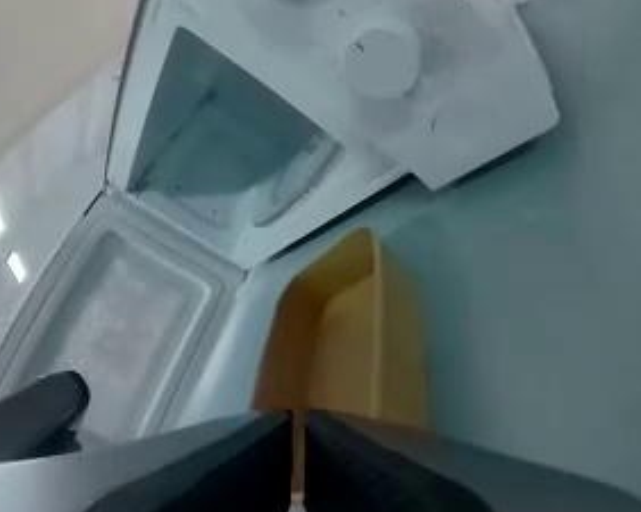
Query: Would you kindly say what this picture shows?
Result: A robot or hand-held gripper reaches toward an open yellow-orange container beside a white, microwave-like box with its door open.
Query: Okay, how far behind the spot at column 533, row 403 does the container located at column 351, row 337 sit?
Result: 12 centimeters
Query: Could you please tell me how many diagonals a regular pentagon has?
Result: A regular pentagon has five diagonals.
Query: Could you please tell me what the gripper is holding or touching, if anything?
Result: Possibly the near end of a yellow-orange container
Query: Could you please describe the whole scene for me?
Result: A white box resembling a toy microwave stands with its door open on a pale blue-green surface, and a round knob is visible on its front. A hollow yellow-orange container lies next to it, near the dark fingers of a gripper at the bottom of the view. A shiny, pale surface with bright reflections can be seen at the left.
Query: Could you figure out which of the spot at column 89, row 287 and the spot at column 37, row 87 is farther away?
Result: the spot at column 37, row 87
